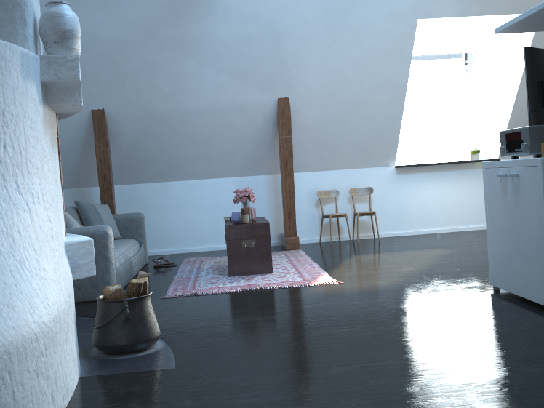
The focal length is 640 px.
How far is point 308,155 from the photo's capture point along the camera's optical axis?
27.7 feet

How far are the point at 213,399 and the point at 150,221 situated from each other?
594 centimetres

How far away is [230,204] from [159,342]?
483 cm

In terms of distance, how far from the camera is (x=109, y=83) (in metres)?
7.40

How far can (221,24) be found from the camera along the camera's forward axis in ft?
23.1

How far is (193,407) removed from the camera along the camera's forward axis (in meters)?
2.67

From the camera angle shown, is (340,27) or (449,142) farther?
(449,142)

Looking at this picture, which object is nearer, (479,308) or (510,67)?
(479,308)

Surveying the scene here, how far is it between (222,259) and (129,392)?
4603mm

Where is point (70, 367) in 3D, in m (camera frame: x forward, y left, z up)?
(2.96, 0.92, -0.74)

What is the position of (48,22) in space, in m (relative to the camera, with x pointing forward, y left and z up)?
(3.19, 1.11, 0.90)

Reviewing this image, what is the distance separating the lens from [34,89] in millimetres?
3056

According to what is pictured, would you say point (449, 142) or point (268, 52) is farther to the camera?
point (449, 142)

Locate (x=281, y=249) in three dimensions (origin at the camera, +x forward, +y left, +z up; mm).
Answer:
(8104, -114, -573)

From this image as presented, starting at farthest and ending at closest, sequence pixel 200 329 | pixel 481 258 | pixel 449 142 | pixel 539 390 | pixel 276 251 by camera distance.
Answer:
pixel 449 142, pixel 276 251, pixel 481 258, pixel 200 329, pixel 539 390

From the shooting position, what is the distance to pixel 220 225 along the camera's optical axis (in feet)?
28.1

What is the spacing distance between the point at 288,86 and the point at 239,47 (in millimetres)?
787

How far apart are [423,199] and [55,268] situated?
656 cm

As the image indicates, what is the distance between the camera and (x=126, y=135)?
7.93 m

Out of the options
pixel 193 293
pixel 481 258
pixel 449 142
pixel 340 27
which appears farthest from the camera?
pixel 449 142

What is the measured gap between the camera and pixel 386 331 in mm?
3681

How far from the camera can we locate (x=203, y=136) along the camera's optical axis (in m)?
8.05

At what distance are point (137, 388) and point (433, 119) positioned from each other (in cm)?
2326
